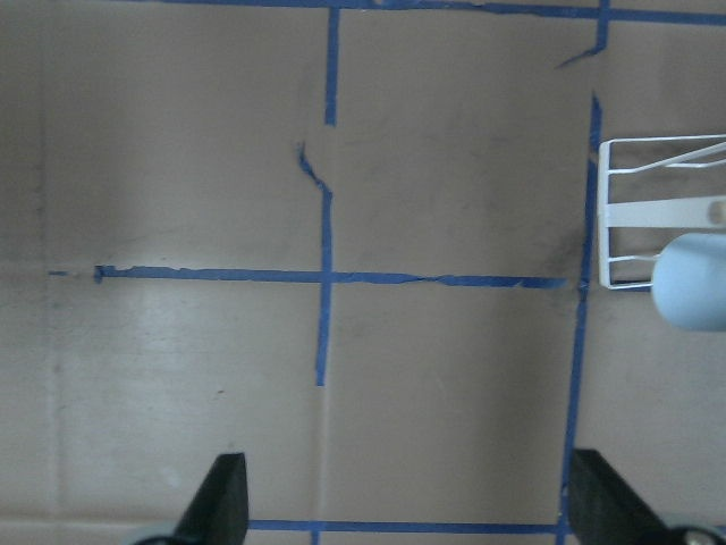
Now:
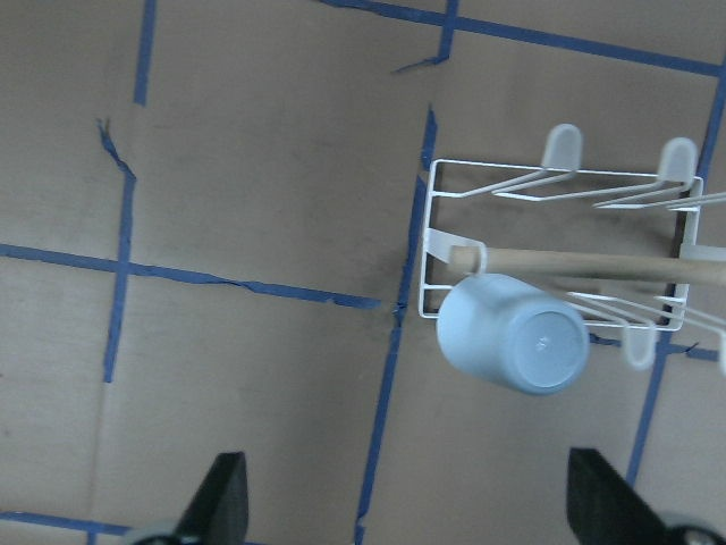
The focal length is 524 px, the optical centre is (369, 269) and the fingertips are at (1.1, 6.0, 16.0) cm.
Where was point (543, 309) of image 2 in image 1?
out of view
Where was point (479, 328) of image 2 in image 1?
[716, 281]
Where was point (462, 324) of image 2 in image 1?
[693, 279]
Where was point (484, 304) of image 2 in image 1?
[717, 258]
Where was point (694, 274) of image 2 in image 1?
out of view
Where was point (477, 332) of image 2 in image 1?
[713, 284]
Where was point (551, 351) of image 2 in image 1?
out of view
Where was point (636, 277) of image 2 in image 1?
out of view
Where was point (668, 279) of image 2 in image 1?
out of view
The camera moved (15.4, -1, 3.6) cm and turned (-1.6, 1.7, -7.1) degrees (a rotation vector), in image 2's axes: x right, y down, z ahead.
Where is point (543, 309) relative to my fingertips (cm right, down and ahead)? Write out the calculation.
Match in image 1: out of view, so can't triangulate
Depth by eye ≈ 29.4 cm
Right of the camera = (x − centre x) × depth ÷ focal length = (543 − 369) × 29.4 ÷ 524 = 9.8 cm
Down from the camera = (y − centre y) × depth ÷ focal length = (309 − 269) × 29.4 ÷ 524 = 2.2 cm
From the fingertips = (right, down, depth) − fingertips = (9.8, 2.2, 29.4) − (1.1, 6.0, 16.0) = (8.7, -3.8, 13.4) cm
Between the fingers? no
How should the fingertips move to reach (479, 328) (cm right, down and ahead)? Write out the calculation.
Match in image 1: (716, 281)
Lens distortion: small
With the camera's turn undone = (716, 281) rotated by (1.6, -1.7, 7.1) degrees = (691, 307)
Disparity in x = 691 − 479 = 212 px
Pixels from centre = 691 − 369 = 322 px
Depth = (focal length × move right − pixels from centre × move ahead) ÷ disparity = (524 × 15.4 − 322 × 3.6) ÷ 212 = (8069.6 − 1159.2) ÷ 212 = 6910.4 ÷ 212 = 32.6 cm
Right of the camera = (x − centre x) × depth ÷ focal length = (479 − 369) × 32.6 ÷ 524 = 6.8 cm
Down from the camera = (y − centre y) × depth ÷ focal length = (328 − 269) × 32.6 ÷ 524 = 3.7 cm
From the fingertips = (right, down, depth) − fingertips = (6.8, 3.7, 32.6) − (1.1, 6.0, 16.0) = (5.7, -2.3, 16.6) cm
Between the fingers? no
